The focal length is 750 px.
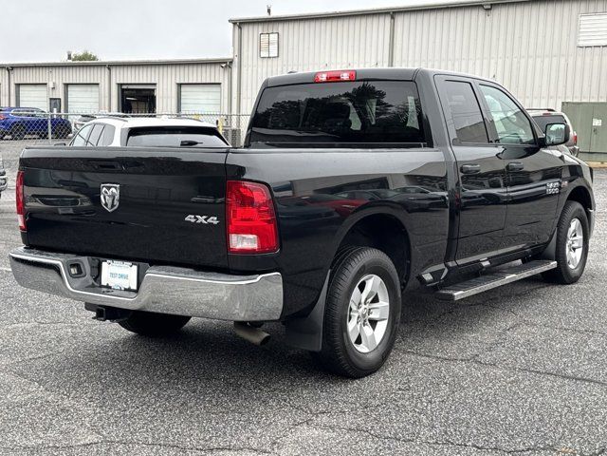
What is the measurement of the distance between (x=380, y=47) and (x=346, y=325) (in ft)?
82.6

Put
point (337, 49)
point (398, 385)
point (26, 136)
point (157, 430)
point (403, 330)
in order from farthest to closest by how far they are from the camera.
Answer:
1. point (337, 49)
2. point (26, 136)
3. point (403, 330)
4. point (398, 385)
5. point (157, 430)

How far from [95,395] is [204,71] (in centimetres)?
3103

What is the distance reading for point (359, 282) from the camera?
434cm

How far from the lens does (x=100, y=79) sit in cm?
3756

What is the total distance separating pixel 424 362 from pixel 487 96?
2.32 m

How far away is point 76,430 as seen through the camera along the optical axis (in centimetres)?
360

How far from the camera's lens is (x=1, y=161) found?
13.6m

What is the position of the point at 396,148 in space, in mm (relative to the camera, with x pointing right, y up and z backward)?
(604, 512, -4836)

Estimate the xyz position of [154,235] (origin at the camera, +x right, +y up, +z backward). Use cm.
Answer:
(-79, -4, -395)

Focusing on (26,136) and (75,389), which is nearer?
(75,389)

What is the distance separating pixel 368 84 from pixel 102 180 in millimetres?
2200

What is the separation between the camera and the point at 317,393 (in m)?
4.15

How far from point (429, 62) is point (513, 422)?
81.7 ft

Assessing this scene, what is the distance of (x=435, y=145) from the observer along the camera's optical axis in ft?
16.7

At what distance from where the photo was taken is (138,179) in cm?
396

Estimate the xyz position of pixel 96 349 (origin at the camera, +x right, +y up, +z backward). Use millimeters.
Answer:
(-1390, -811, -5016)

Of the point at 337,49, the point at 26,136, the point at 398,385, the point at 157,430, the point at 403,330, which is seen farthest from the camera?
the point at 337,49

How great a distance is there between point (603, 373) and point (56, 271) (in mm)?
3279

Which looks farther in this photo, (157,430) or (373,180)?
(373,180)

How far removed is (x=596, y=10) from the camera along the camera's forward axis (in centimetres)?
2464

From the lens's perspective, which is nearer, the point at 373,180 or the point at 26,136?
the point at 373,180

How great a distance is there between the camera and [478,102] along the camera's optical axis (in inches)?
225
